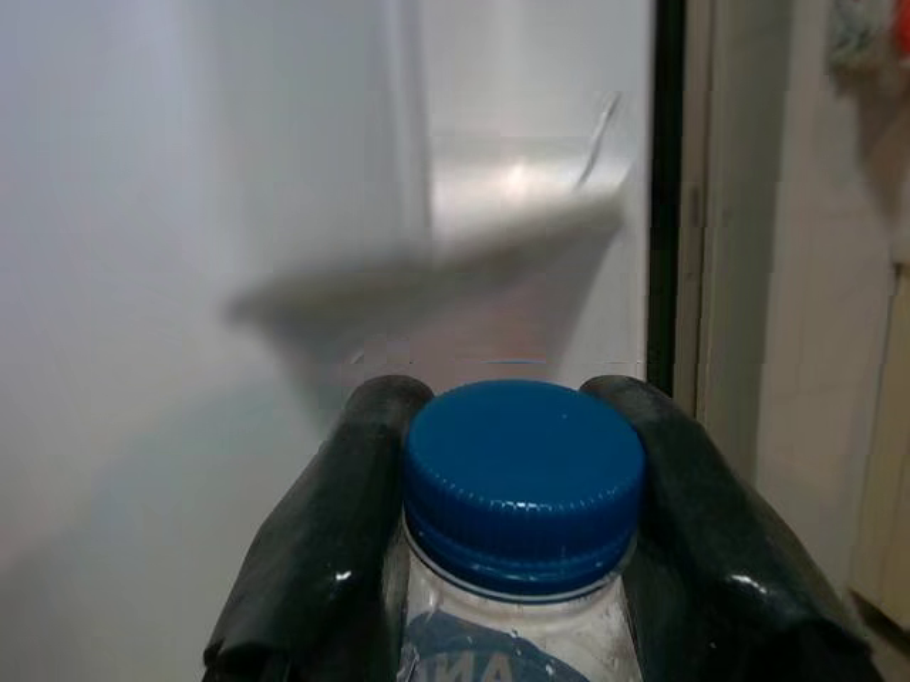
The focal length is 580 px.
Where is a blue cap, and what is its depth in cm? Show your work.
Pixel: (522, 469)
Opposite edges: (405, 476), (638, 499)
Size in pixels = √((638 − 405)² + (499 − 476)²) = 234 px
True size ≈ 2.6 cm
Distance = focal length × true size / size in pixels = 580 × 2.6 / 234 = 6.4 cm
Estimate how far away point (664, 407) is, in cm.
7.9
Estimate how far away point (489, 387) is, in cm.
8.1
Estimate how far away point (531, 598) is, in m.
0.063
